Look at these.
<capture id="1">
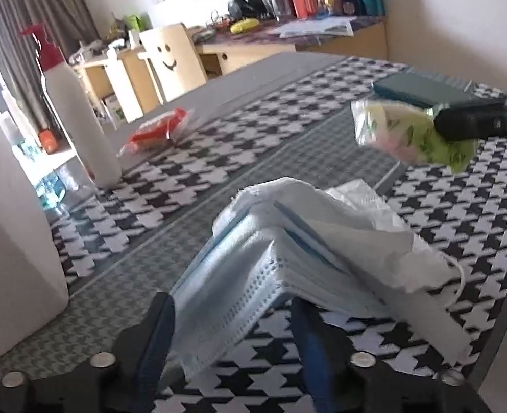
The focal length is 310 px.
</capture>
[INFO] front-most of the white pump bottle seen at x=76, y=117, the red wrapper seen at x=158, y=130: the white pump bottle
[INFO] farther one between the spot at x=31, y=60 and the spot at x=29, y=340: the spot at x=31, y=60
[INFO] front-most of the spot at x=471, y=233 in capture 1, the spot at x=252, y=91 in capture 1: the spot at x=471, y=233 in capture 1
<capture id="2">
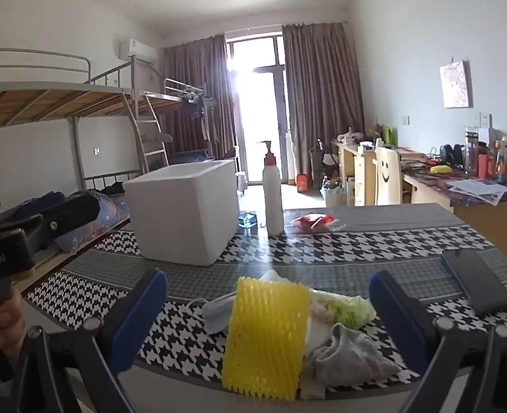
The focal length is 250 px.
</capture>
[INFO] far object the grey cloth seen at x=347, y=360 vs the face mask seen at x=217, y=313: the face mask
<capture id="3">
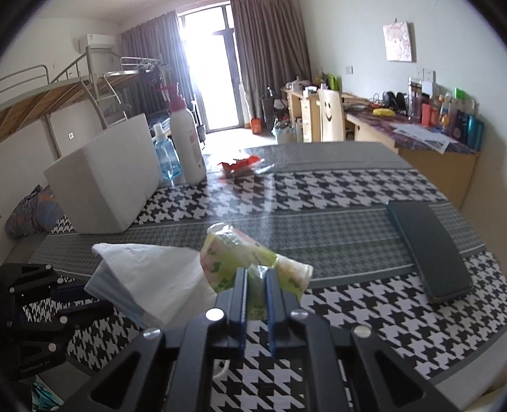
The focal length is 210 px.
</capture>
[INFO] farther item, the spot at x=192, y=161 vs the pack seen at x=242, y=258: the spot at x=192, y=161
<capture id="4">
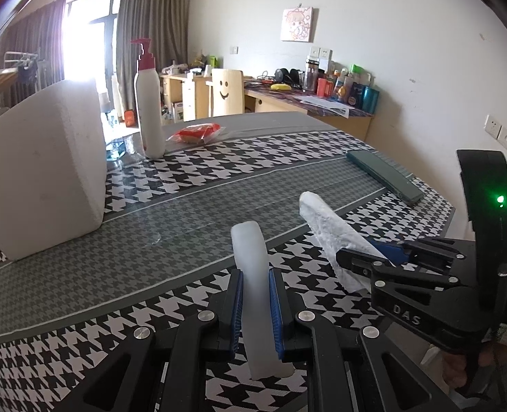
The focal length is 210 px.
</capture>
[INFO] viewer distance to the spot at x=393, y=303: 90 millimeters
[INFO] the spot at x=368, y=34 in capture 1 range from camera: 889 millimeters
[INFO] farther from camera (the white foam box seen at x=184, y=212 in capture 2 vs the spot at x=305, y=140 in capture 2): the spot at x=305, y=140 in capture 2
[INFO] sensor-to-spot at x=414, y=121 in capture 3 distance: 743 millimeters
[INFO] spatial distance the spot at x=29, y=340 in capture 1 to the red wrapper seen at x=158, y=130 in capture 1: 272 millimeters
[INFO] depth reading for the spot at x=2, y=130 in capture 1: 262 millimeters
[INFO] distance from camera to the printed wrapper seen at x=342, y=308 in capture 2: 241 millimeters
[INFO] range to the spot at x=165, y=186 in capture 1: 300 millimeters
